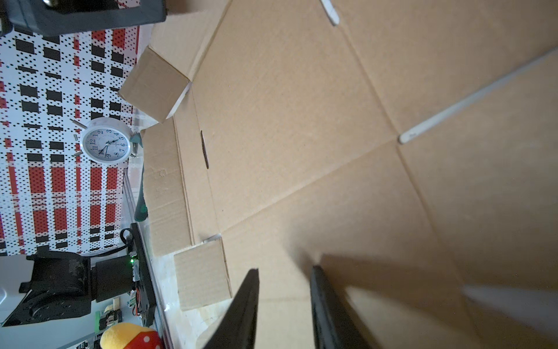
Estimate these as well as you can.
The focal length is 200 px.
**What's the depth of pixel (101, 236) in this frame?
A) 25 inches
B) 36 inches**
A

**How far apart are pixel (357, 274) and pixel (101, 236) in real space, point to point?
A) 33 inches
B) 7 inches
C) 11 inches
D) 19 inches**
A

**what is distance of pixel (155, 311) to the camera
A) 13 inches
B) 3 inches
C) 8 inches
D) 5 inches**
A

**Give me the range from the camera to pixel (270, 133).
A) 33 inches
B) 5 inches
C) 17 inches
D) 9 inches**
B

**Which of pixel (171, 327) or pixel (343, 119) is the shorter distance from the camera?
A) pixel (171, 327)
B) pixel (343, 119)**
B

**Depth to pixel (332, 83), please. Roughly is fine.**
4 inches.

